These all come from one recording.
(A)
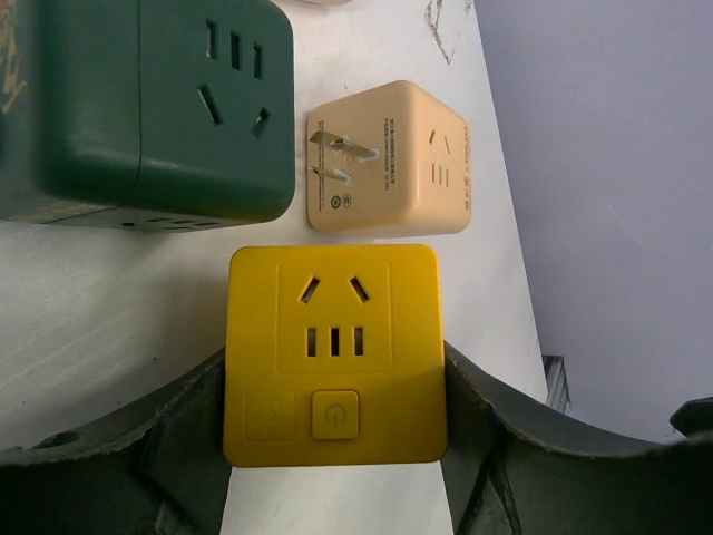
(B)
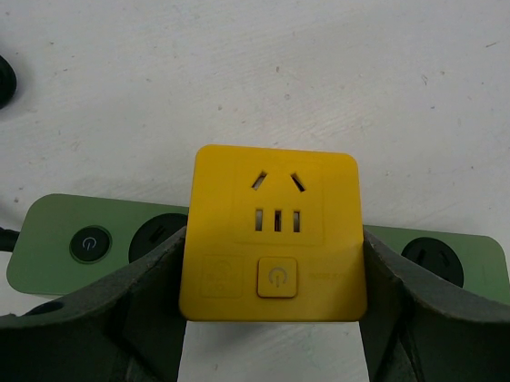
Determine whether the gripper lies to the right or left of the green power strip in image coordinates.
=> Right.
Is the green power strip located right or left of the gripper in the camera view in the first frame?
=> Left.
